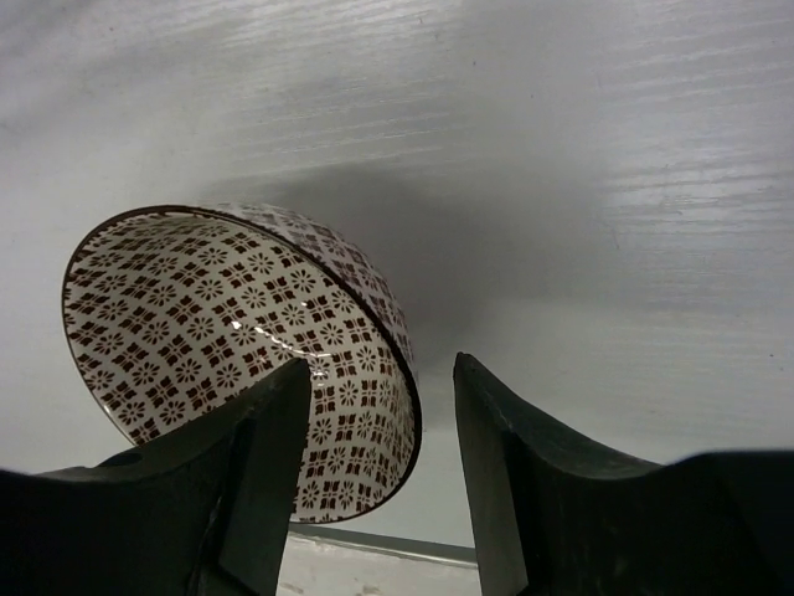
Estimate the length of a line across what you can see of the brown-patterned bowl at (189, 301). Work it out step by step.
Physical span ≈ 10.6 cm
Opposite edges: (72, 259), (419, 425)
Span in pixels = √((419 - 72)² + (425 - 259)²) = 385 px
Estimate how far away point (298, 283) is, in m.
0.184
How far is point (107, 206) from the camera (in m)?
0.202
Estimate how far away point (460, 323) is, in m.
0.186
